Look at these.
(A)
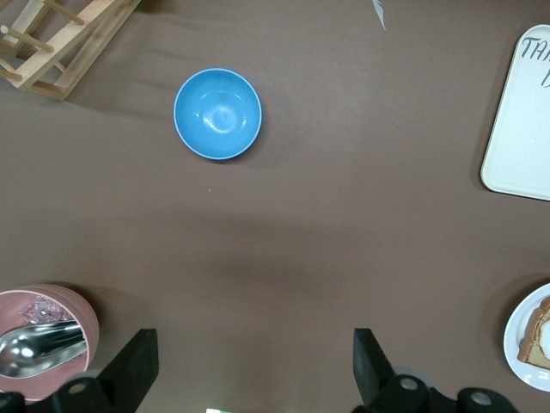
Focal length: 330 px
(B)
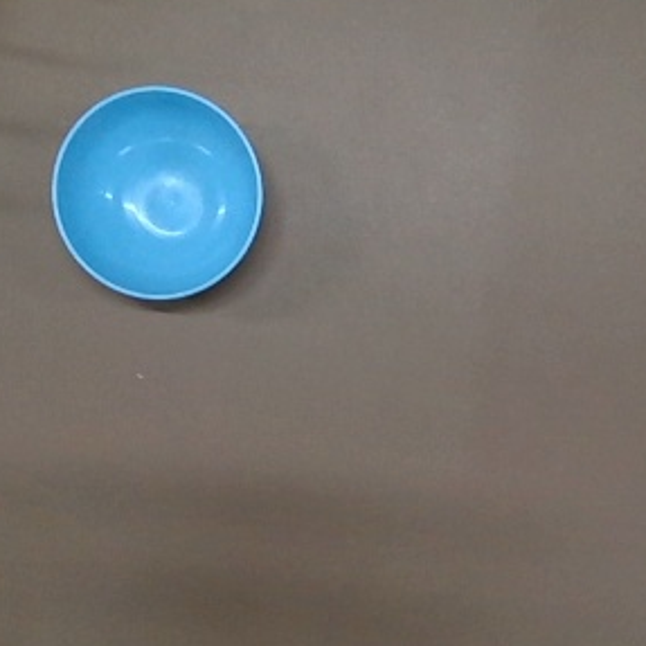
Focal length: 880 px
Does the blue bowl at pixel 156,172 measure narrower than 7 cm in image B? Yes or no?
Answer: no
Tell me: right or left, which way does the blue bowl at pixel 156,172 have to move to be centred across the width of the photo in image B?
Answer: right
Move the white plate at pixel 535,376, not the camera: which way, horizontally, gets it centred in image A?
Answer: left
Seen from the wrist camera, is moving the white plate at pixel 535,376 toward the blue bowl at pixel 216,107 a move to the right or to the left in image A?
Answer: left
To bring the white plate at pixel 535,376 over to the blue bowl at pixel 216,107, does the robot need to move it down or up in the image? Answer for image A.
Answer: up
